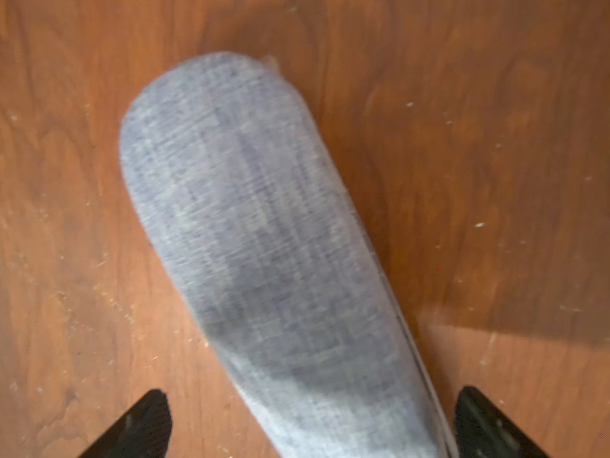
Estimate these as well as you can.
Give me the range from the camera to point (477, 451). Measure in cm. 8.0 cm
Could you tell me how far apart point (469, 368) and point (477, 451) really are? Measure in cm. 4.0 cm
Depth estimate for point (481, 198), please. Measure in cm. 9.9 cm
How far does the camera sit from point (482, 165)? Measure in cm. 9.7 cm
